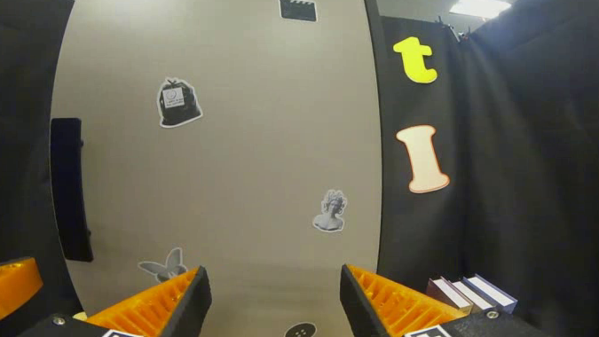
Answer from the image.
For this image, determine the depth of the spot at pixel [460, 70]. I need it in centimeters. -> ~106.2 centimeters
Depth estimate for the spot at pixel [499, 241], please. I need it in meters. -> ~0.784 meters
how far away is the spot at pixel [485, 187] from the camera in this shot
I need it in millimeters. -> ~879 millimeters
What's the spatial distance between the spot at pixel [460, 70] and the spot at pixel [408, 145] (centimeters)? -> ~52.9 centimeters
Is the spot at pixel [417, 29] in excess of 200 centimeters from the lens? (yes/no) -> No
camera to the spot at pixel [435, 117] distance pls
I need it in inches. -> ~39.7 inches
